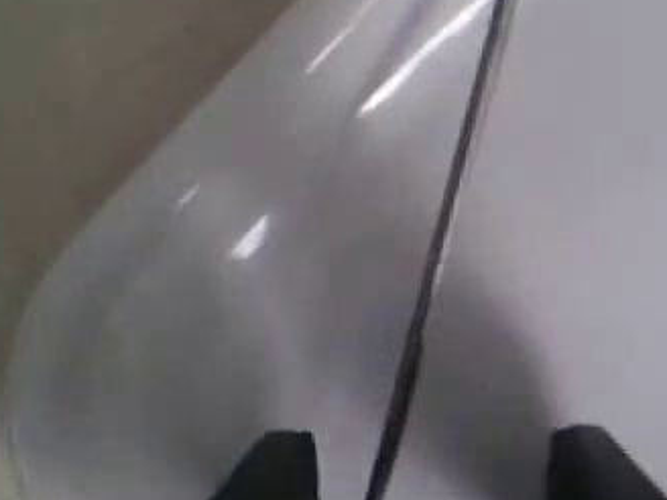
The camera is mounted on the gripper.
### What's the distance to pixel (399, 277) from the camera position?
0.124 meters.

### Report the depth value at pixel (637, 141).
About 0.118 meters from the camera.

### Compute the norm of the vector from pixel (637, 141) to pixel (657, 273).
My estimate is 0.016 meters.

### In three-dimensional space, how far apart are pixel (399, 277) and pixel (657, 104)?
Looks like 0.038 meters.

